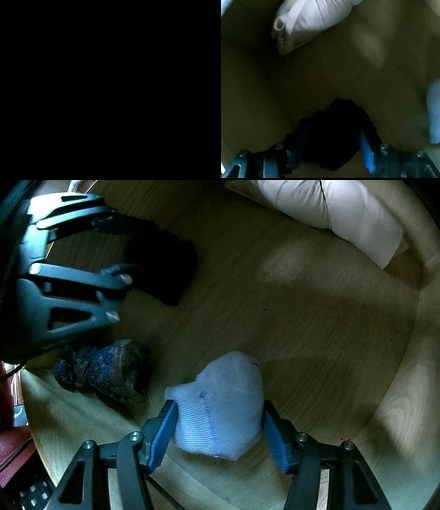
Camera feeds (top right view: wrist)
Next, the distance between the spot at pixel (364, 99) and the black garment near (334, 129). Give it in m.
~0.06 meters.

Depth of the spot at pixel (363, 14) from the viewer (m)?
~0.18 meters.

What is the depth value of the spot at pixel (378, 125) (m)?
~0.16 meters.

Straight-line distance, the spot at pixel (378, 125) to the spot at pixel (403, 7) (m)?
~0.20 meters.

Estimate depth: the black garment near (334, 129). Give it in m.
~0.17 meters.

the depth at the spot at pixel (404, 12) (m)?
~0.15 meters.

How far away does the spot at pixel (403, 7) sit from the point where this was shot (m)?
~0.15 meters.

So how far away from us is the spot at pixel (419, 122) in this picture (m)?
~0.14 meters.

